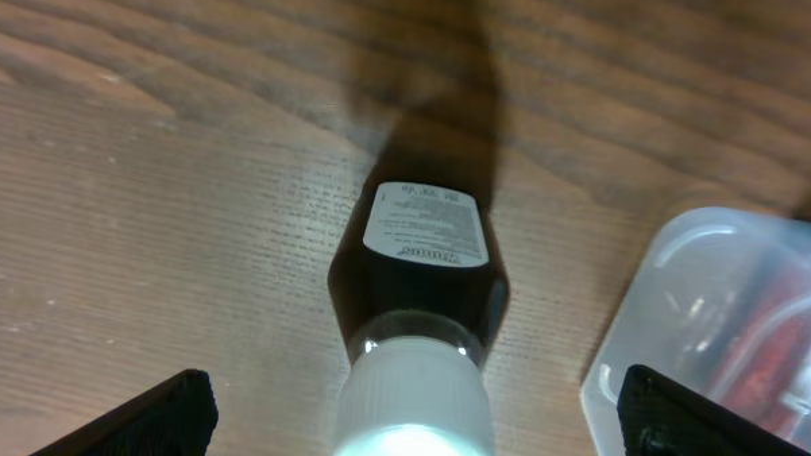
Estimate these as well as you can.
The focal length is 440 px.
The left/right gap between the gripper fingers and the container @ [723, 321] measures 5 in right.
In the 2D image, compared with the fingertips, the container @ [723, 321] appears higher.
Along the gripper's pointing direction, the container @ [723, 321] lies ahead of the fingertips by 3 in.
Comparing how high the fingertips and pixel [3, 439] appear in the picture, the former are higher.
